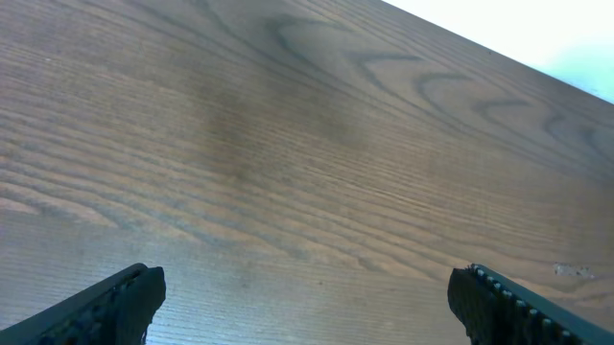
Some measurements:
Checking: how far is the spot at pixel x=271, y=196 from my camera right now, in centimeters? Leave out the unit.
32.7
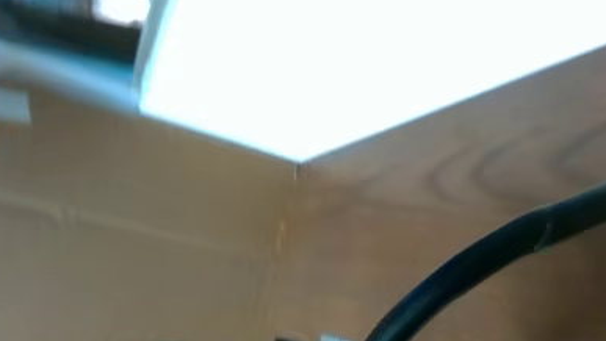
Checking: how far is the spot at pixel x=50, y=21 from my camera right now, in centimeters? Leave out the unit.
91.9
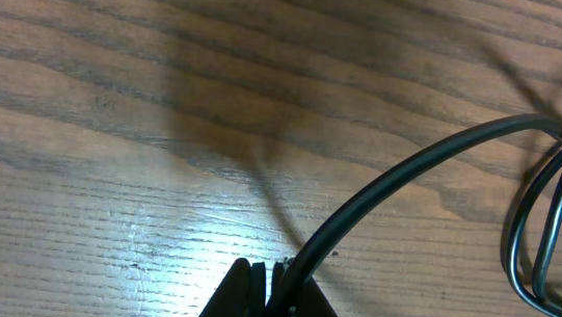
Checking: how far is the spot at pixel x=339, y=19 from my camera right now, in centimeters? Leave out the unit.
12.0
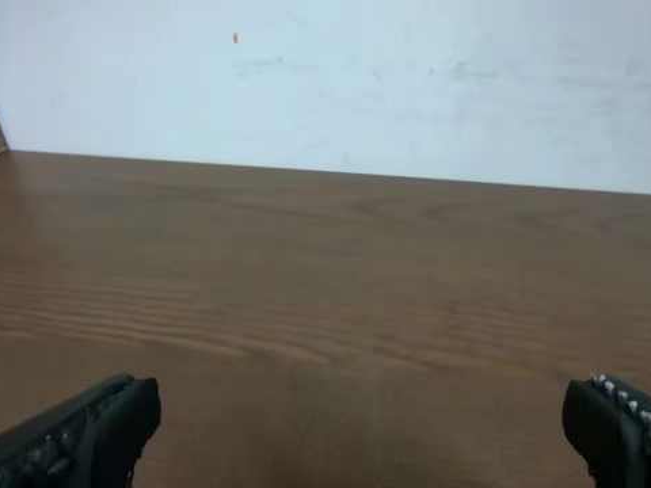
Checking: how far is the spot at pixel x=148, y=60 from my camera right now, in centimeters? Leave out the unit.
58.1
